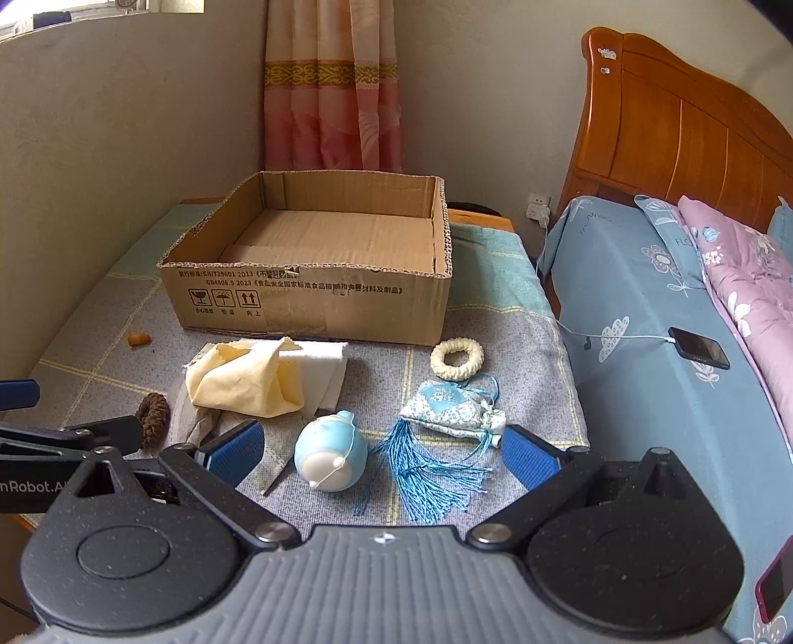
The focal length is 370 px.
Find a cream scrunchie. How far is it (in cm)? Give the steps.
Pixel: (472, 347)
Edges: (430, 359), (483, 359)
Apparent span = 483 - 430 = 53 px
Actual span ~ 4.5 cm
Distance = focal length * actual span / apparent span = 370 * 4.5 / 53 = 31.4 cm
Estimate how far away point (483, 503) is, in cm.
22.2
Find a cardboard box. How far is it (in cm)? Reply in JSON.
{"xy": [320, 253], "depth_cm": 39.2}
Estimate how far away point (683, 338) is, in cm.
52.3
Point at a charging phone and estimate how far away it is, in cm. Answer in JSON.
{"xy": [695, 347], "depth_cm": 50.7}
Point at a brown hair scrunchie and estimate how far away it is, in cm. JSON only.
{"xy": [152, 414], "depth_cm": 22.6}
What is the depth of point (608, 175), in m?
0.935
